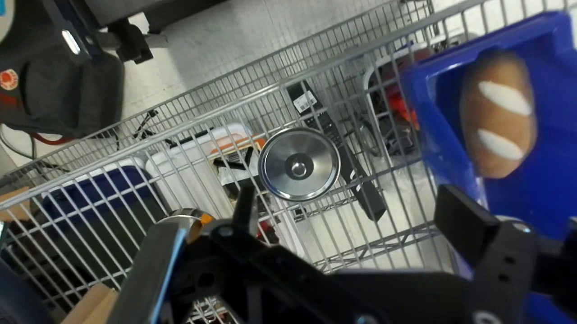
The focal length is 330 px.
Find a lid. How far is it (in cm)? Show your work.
Location: (299, 160)
Edge pixels: (258, 164), (340, 164)
Size in the image = 340 - 258 = 82 px
Physical size ~ 9.9 cm
Depth = focal length * physical size / size in the image = 330 * 9.9 / 82 = 39.8 cm
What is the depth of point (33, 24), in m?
0.31
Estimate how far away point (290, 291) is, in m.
0.08
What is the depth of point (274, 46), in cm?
97.4
